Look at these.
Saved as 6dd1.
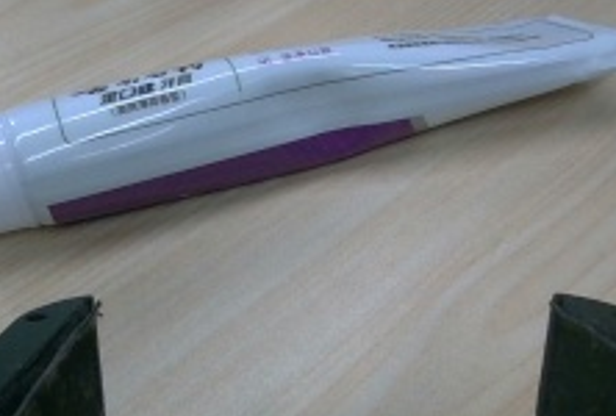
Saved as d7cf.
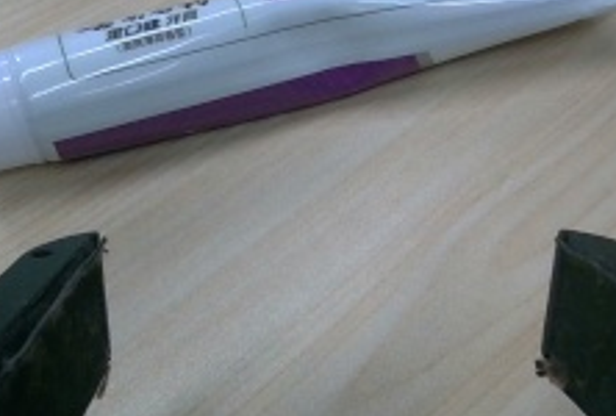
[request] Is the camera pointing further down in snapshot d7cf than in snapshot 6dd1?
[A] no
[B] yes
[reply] B
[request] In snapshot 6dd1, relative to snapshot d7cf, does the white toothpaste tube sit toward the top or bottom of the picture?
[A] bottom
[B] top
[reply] A
